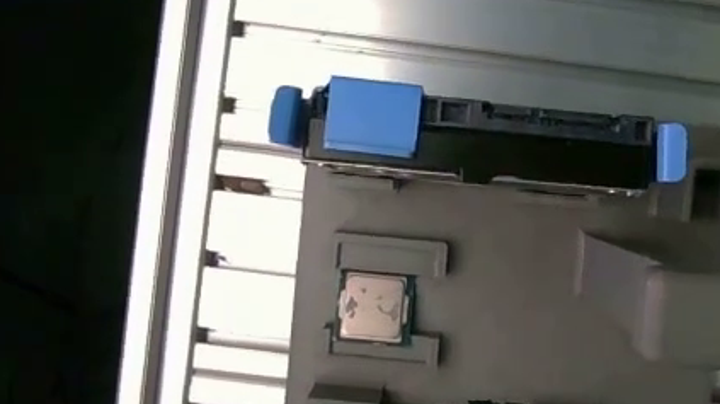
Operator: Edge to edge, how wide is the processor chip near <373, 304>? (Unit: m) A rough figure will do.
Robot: 0.03
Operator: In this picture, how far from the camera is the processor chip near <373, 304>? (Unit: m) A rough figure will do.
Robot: 0.33
